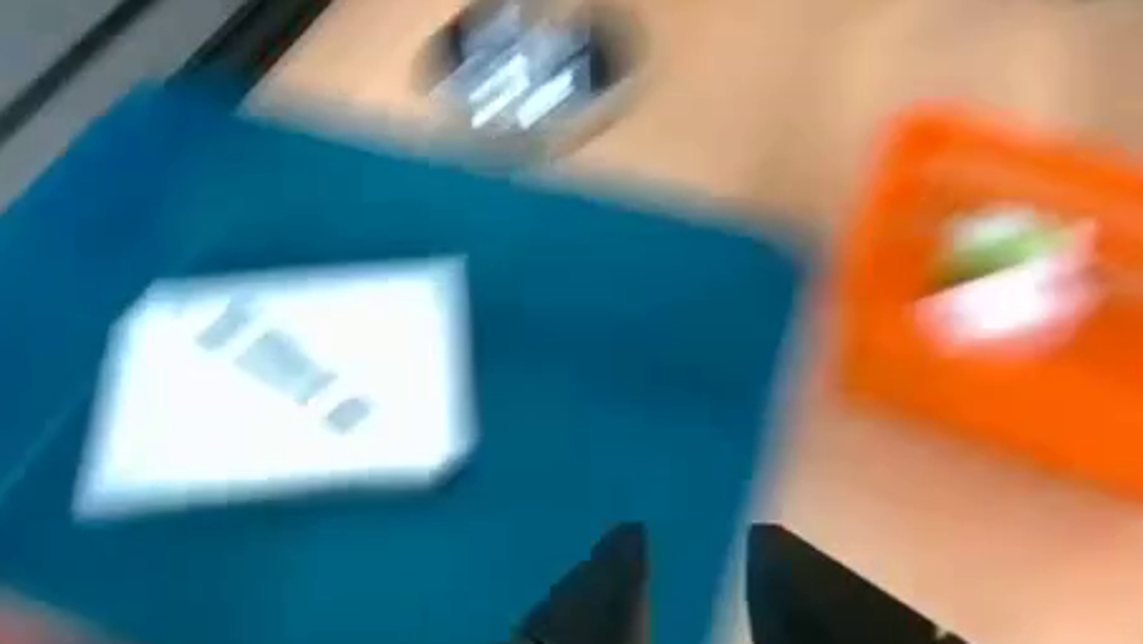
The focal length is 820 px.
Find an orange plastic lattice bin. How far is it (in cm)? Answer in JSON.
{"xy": [1108, 410], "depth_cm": 25.1}
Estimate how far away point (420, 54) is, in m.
0.399
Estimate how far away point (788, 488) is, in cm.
28.4
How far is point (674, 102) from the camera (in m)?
0.390
